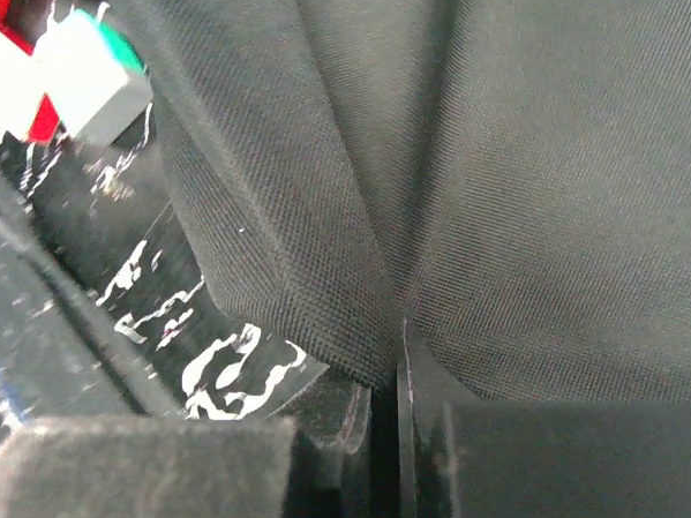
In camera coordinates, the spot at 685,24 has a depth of 15.4 centimetres.
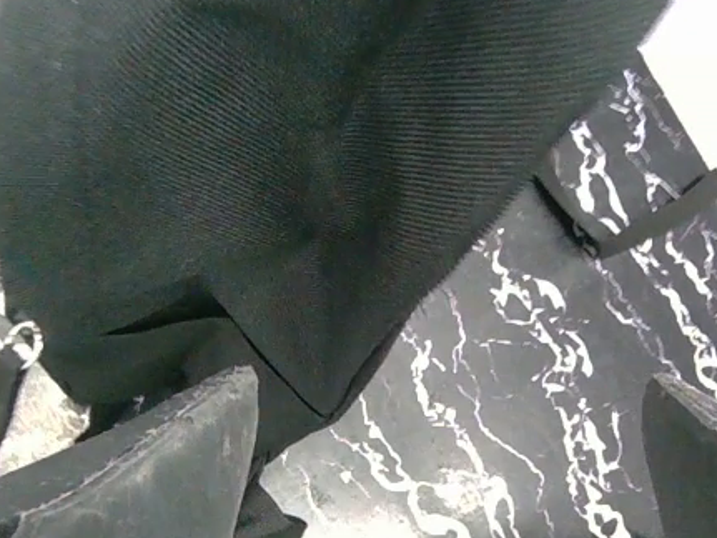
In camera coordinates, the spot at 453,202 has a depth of 13.3 centimetres.
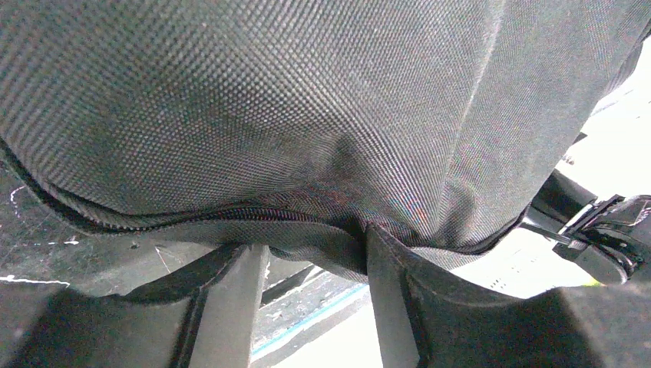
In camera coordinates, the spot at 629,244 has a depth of 29.0 centimetres.
